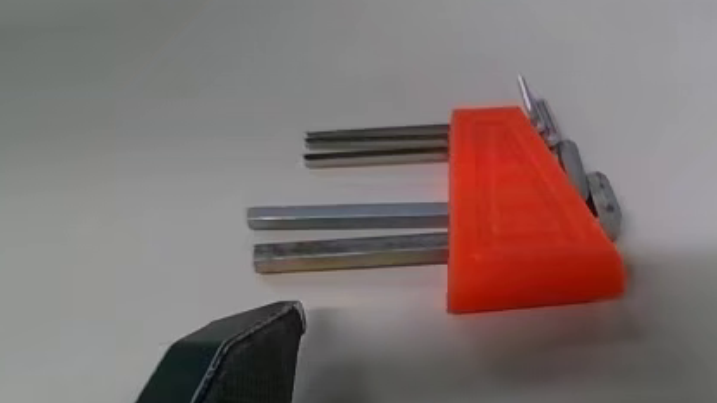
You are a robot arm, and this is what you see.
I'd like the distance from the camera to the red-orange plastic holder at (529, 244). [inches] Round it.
Its depth is about 4 inches.
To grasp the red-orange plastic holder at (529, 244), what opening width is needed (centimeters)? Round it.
I'd say 2 centimeters.
